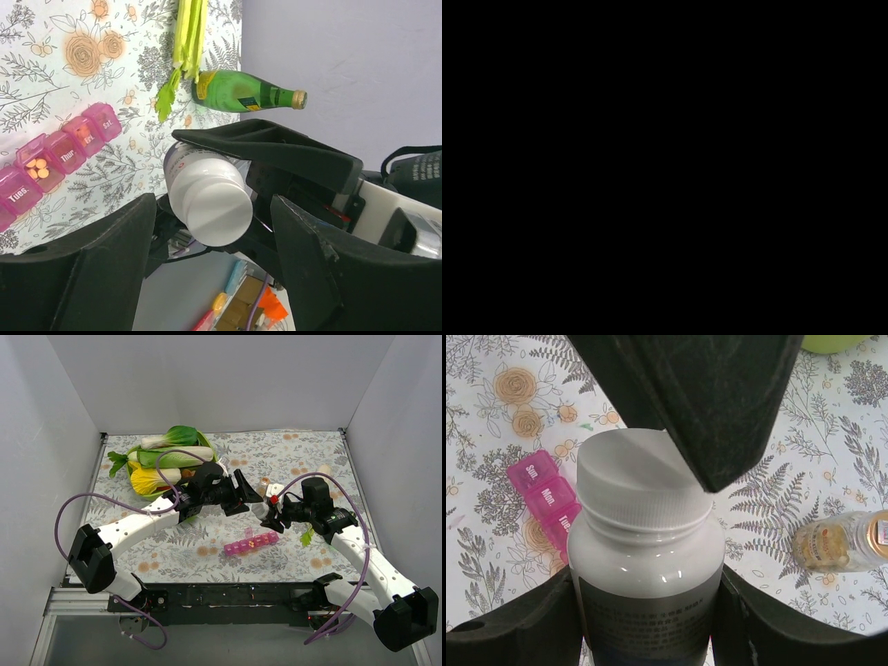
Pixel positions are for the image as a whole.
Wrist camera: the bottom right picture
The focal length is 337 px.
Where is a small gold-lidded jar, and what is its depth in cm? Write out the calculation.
Pixel: (852, 543)
Edge pixels: (853, 512), (855, 572)
Span in the image = sqrt((855 - 853)^2 + (572 - 512)^2) = 60 px
True span: about 4.9 cm
Depth = focal length * true span / span in the image = 337 * 4.9 / 60 = 27.5 cm
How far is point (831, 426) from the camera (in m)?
0.363
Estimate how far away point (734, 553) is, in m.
0.323
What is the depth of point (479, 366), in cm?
32.4
